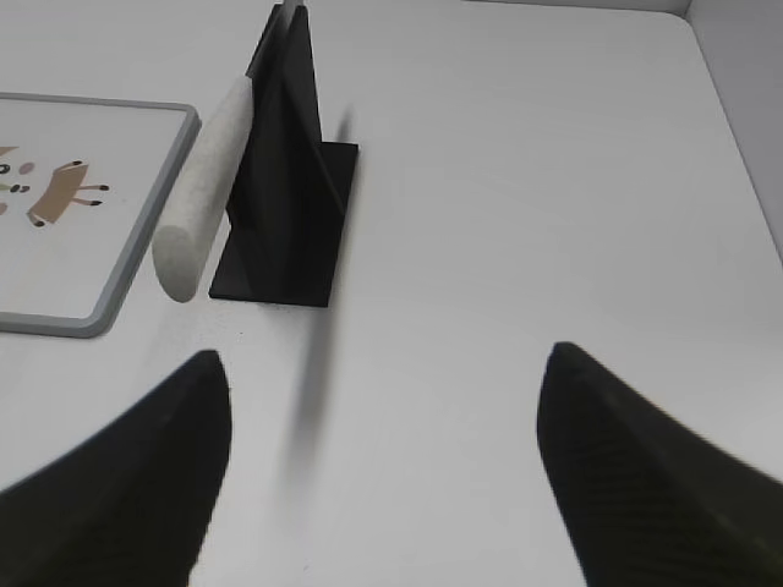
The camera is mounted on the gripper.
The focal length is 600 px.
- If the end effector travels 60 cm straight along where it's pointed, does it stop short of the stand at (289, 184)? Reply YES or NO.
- NO.
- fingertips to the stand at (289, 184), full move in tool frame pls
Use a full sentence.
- The gripper should go 5.7 cm to the left, 3.3 cm down and 26.7 cm forward.
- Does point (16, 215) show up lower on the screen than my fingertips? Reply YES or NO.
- NO.
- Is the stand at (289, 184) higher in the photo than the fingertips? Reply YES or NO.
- YES.
